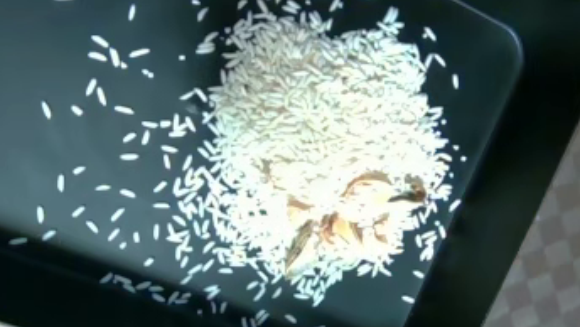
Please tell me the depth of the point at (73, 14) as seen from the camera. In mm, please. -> 213 mm
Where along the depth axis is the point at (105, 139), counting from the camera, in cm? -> 21.9 cm
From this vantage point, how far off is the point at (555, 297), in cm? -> 25.6 cm
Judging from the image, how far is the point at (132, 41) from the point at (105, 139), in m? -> 0.039 m
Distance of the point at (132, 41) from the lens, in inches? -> 8.5 in
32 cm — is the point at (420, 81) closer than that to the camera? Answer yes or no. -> Yes
